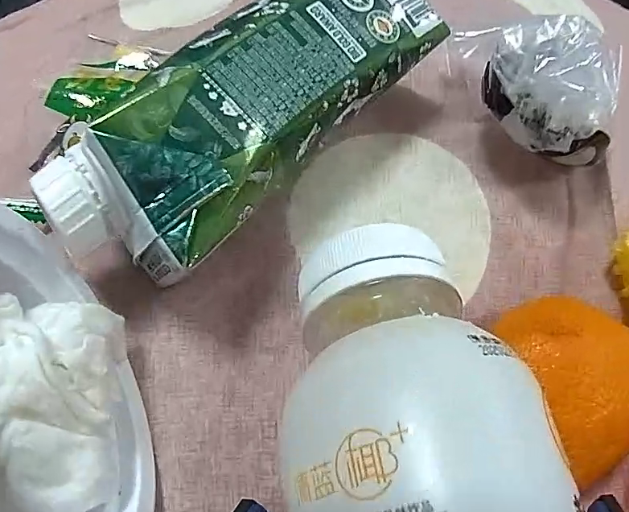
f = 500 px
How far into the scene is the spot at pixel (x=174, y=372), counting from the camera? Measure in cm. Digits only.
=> 13.3
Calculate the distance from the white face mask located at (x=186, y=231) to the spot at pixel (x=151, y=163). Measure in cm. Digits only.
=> white face mask not visible
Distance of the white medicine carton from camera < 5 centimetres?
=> no white medicine carton in this image
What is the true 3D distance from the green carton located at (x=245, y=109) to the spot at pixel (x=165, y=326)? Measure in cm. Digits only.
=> 6.5
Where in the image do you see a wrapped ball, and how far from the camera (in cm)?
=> (x=551, y=76), 13.6 centimetres
